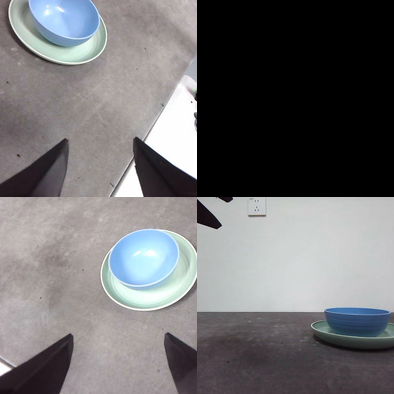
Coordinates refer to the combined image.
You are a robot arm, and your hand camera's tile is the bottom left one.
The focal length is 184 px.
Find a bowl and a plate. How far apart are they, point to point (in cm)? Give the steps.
Bowl: pixel (143, 256), depth ≈ 43.0 cm
Plate: pixel (166, 293), depth ≈ 37.1 cm
Offset in the image plane ≈ 9.4 cm
Depth offset = 43.0 - 37.1 = 5.9 cm
Straight-line distance = √(offset in the image plane² + depth offset²) = √(9.4² + 5.9²) = 11.1 cm
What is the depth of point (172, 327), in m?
0.338
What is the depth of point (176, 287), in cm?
37.0
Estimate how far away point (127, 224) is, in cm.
48.9
